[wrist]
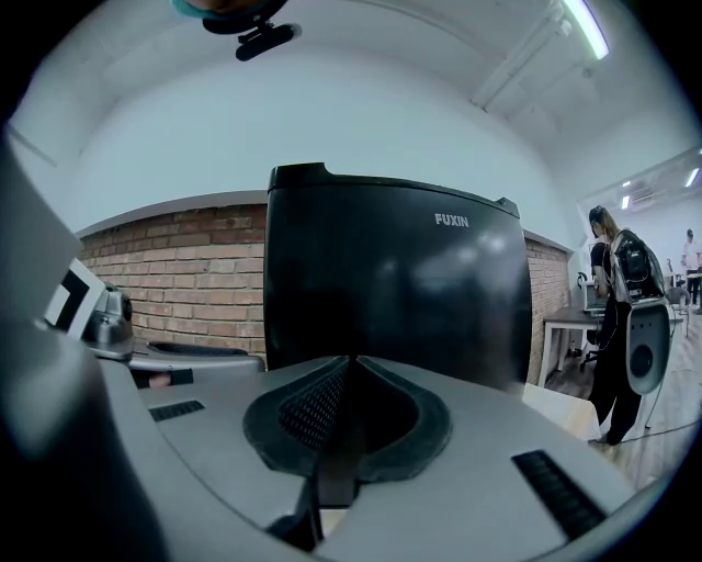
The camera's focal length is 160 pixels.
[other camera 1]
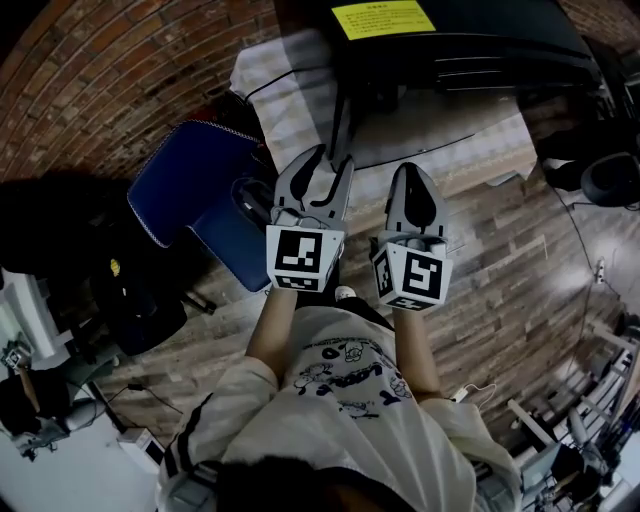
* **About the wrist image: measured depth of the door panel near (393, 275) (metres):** 0.159
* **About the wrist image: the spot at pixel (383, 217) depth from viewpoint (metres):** 0.165
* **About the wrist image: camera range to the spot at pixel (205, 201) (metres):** 0.468
